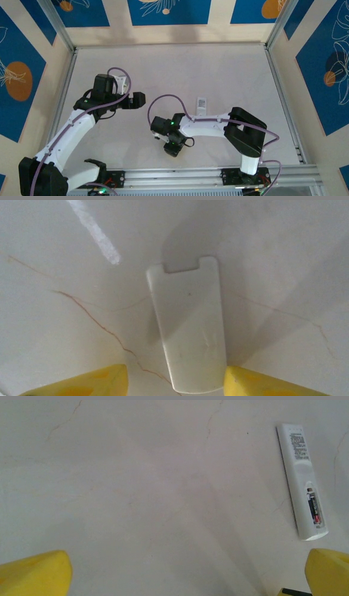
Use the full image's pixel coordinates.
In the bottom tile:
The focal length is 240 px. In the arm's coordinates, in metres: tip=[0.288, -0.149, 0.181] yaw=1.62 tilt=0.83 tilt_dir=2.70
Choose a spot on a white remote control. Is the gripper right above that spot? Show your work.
White remote control: pixel (300, 470)
Where the gripper would land: (114, 547)
Gap right in the picture ≈ 0.264 m
Gap up in the picture ≈ 0.103 m
Picture right, in the arm's axes = (cos(yaw), sin(yaw)) = (cos(1.62), sin(1.62)) = (-0.049, 0.999)
Picture up, in the arm's axes = (-sin(yaw), cos(yaw)) = (-0.999, -0.049)
Move = gap right · picture right + gap up · picture up = 0.264 · (-0.049, 0.999) + 0.103 · (-0.999, -0.049) = (-0.116, 0.259) m
Goal = tip + move = (0.288, -0.149) + (-0.116, 0.259) = (0.172, 0.110) m
Distance to move = √((-0.116)² + 0.259²) = 0.284 m
Lined up (within 0.02 m)? 0.284 ≥ 0.02, so no
